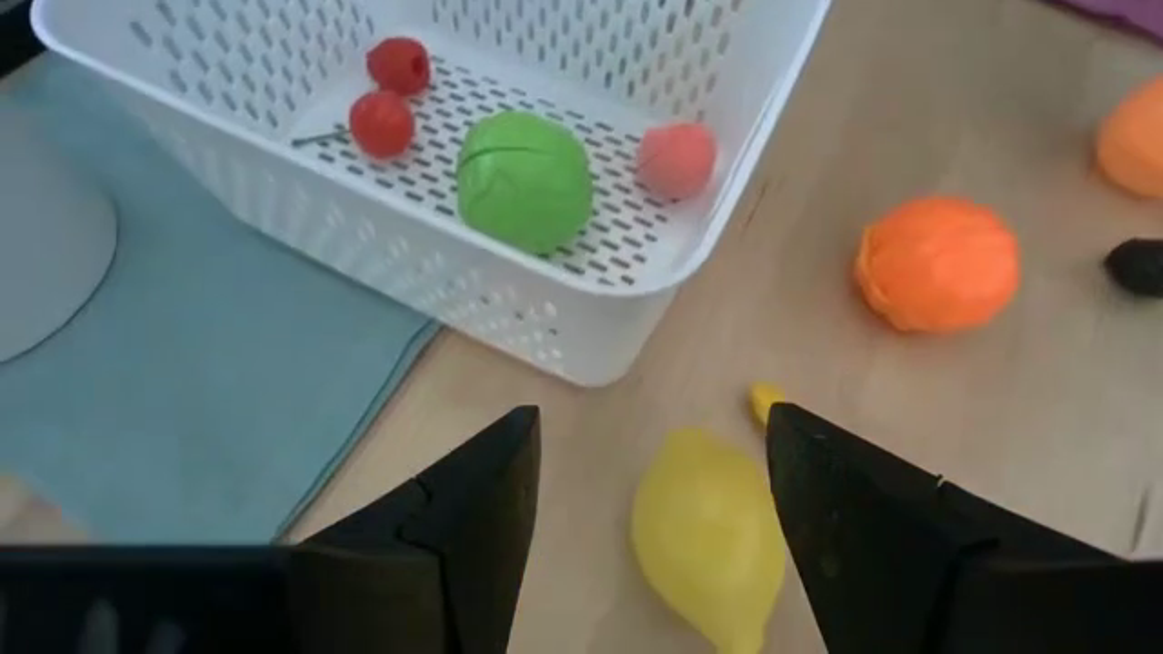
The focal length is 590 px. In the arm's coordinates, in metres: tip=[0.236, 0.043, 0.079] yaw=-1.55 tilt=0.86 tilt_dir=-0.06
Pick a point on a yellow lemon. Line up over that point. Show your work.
Yellow lemon: pixel (704, 527)
Going straight down, the gripper lands at: (593, 525)
Error right in the picture ≈ 0.025 m
Error up in the picture ≈ -0.007 m
Picture right, in the arm's axes = (cos(yaw), sin(yaw)) = (cos(-1.55), sin(-1.55)) = (0.021, -1.000)
Picture up, in the arm's axes = (-sin(yaw), cos(yaw)) = (1.000, 0.021)
Move = error right * picture right + error up * picture up = 0.025 * (0.021, -1.000) + (-0.007) * (1.000, 0.021) = (-0.006, -0.025) m
Target = tip + move = (0.236, 0.043) + (-0.006, -0.025) = (0.230, 0.018) m
Distance to move = sqrt((-0.006)^2 + (-0.025)^2) = 0.026 m
Lined up to begin with (within 0.02 m)? 0.026 >= 0.02, so no
